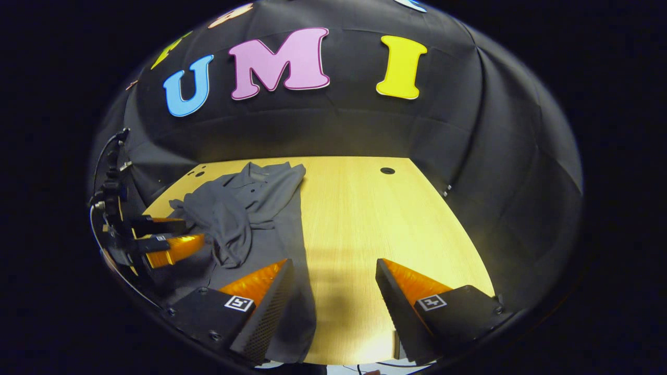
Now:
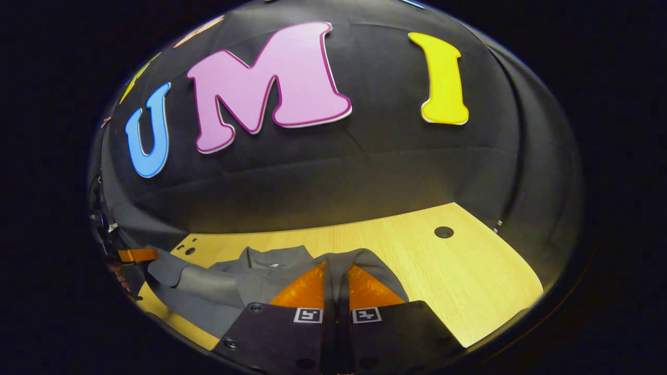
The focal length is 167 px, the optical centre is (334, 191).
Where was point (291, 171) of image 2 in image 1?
[289, 115]
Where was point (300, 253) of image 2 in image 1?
[285, 167]
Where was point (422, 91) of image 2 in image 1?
[381, 74]
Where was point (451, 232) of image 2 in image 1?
[392, 171]
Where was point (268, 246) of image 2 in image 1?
[264, 164]
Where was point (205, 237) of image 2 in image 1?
[213, 164]
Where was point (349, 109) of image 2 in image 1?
[328, 83]
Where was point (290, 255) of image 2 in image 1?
[278, 169]
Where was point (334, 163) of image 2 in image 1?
[316, 112]
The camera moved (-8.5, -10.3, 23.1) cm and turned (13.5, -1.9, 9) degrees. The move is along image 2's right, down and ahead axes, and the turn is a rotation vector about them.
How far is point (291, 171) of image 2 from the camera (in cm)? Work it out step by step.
In image 1: (289, 115)
Lens distortion: too large to triangulate
Depth ≈ 36.6 cm
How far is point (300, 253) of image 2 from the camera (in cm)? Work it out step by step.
In image 1: (285, 167)
Lens distortion: too large to triangulate
Depth ≈ 37.6 cm
